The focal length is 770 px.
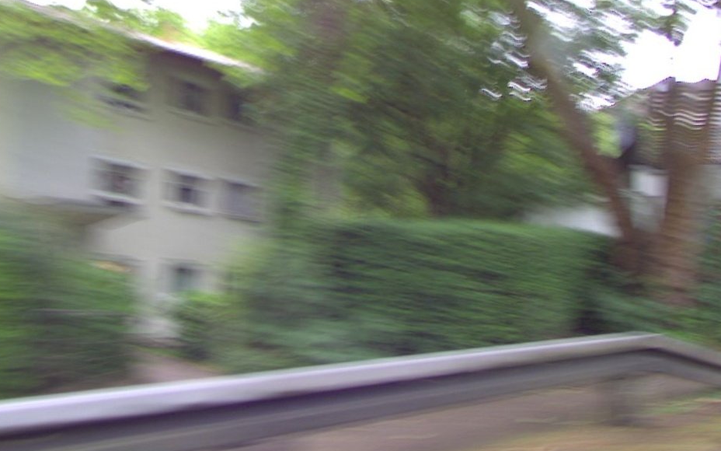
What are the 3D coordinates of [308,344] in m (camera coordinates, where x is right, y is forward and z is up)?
(-0.53, 7.76, -1.15)

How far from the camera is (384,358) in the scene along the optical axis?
7.98 meters

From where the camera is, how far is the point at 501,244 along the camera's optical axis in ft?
32.0

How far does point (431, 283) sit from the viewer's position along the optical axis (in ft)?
29.1

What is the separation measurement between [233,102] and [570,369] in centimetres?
1928

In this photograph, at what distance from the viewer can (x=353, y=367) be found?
25.3 feet

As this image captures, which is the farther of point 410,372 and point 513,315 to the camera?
point 513,315

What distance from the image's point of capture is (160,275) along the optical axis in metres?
21.2

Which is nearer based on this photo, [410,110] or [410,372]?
[410,372]

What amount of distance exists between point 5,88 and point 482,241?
1263 centimetres

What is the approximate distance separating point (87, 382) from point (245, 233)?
2.59 m

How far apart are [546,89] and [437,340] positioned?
18.6ft

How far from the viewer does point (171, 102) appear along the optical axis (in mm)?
21674

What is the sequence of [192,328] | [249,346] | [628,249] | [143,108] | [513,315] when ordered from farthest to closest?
[143,108] > [192,328] > [628,249] > [513,315] > [249,346]

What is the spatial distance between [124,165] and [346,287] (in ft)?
45.7

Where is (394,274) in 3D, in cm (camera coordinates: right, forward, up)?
(35, 856, -52)

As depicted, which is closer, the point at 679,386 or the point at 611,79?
the point at 679,386

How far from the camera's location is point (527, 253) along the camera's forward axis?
1007 cm

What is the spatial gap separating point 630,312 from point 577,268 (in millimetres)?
870

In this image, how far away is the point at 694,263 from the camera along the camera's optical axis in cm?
1124

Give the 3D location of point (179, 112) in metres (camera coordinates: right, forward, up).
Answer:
(-5.20, 21.87, 3.15)

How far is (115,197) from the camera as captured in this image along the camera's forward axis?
2038 cm

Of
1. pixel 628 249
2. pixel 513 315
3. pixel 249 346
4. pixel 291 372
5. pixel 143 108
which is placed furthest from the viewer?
pixel 143 108
